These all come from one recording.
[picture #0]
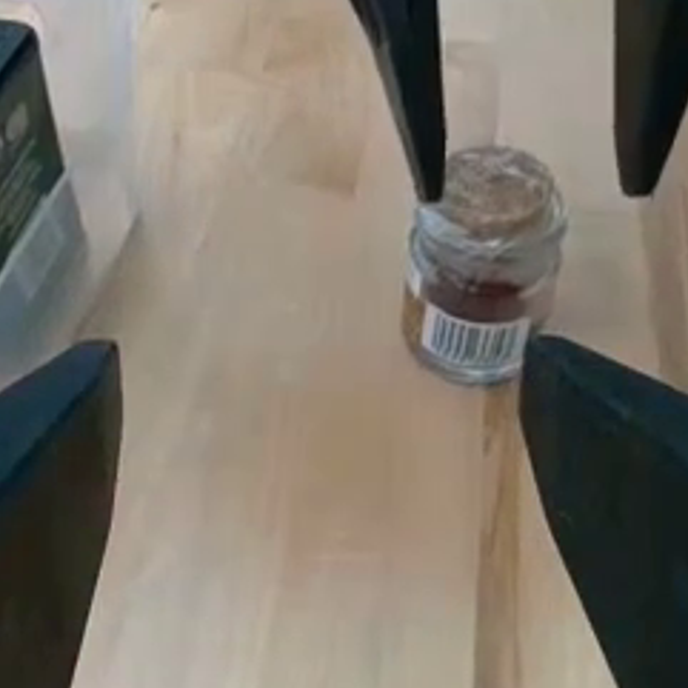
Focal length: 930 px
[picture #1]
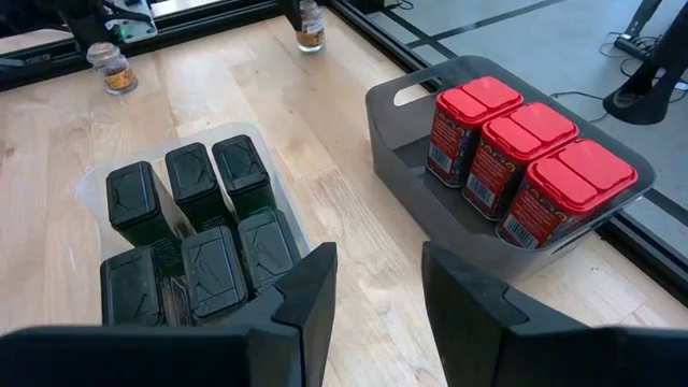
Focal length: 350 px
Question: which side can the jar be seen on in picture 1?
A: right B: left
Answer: B

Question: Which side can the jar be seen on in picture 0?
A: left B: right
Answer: B

